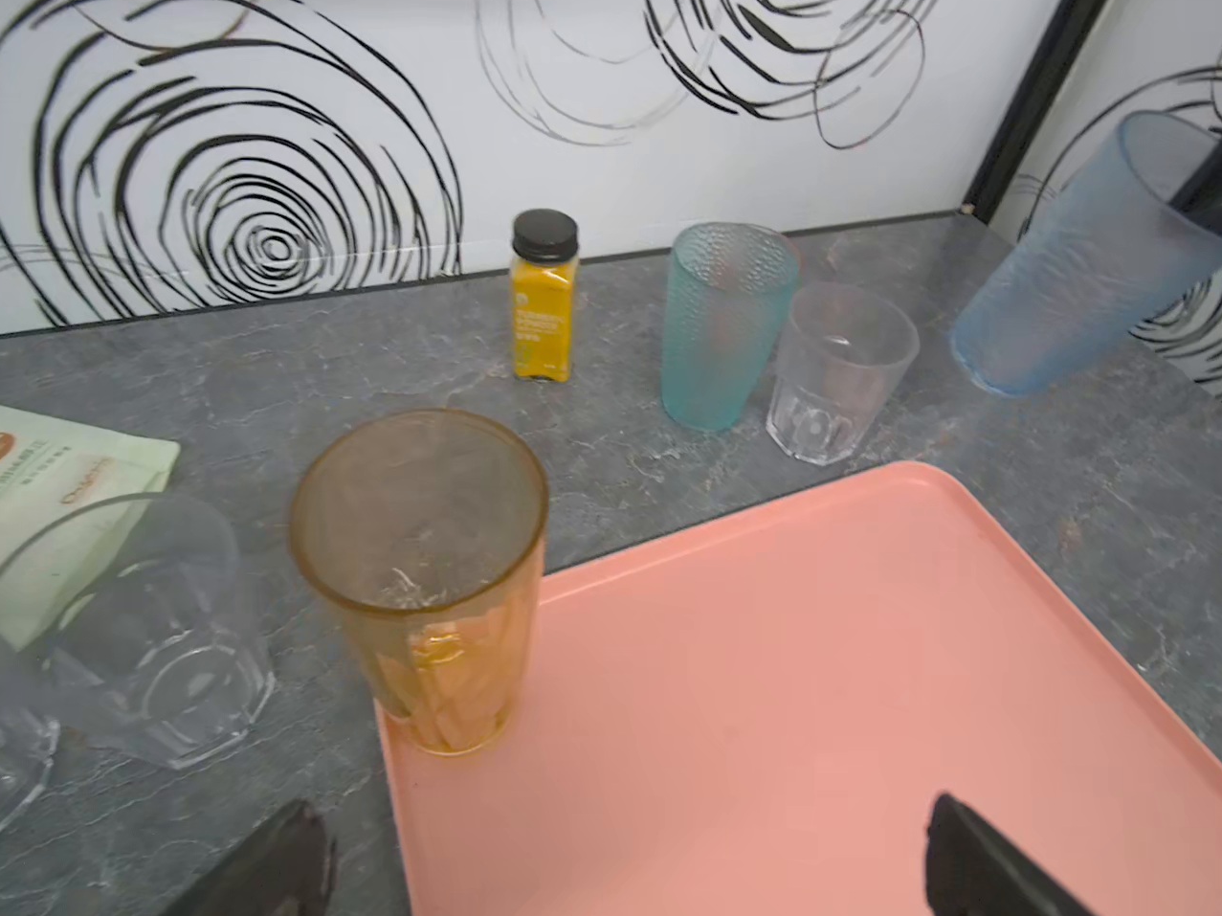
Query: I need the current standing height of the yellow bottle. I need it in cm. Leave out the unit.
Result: 10.8
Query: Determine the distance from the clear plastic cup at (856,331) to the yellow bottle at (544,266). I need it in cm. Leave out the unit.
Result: 21.6
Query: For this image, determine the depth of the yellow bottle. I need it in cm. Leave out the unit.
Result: 40.8
